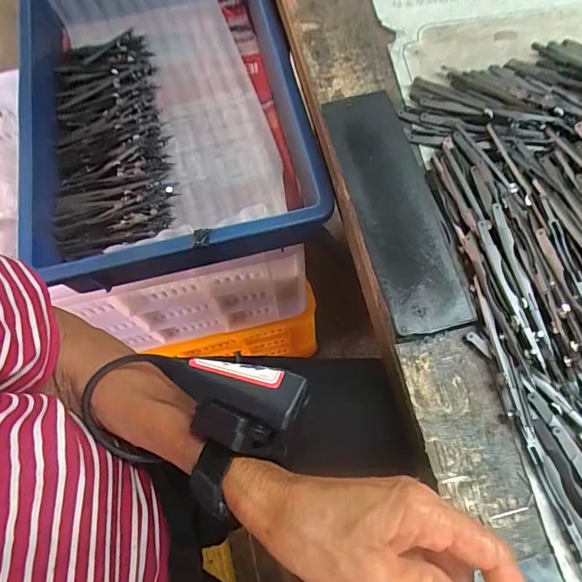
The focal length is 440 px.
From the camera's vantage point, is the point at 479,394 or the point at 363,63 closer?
the point at 479,394

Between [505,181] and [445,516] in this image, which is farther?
[505,181]

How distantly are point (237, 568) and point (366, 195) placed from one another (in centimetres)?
38.0

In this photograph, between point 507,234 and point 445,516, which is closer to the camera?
point 445,516

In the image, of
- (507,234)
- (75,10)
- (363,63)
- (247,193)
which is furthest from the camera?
(75,10)

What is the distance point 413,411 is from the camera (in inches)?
11.60

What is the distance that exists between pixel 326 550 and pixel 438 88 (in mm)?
354

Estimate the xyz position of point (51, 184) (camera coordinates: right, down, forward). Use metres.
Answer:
(-0.244, -0.109, 0.447)

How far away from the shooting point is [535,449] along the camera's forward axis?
27.2 cm

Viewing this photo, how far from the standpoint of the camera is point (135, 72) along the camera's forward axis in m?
0.505

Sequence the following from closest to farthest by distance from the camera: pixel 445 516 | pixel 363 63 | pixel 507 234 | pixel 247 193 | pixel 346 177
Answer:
1. pixel 445 516
2. pixel 507 234
3. pixel 346 177
4. pixel 363 63
5. pixel 247 193

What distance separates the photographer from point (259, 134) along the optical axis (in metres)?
0.505

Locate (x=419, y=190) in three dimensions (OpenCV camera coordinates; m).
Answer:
(0.099, -0.077, 0.337)

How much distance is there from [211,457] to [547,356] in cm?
22.0

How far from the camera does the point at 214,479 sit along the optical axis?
8.86 inches

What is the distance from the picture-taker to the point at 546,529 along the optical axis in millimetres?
262

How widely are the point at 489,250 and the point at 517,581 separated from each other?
197 mm

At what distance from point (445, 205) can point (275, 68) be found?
0.246 meters

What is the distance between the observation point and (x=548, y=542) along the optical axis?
10.23 inches

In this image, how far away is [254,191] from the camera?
1.566 feet

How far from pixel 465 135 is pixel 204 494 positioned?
322mm

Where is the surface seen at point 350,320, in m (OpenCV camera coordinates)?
(0.128, 0.062, 0.932)

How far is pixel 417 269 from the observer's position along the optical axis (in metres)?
0.316
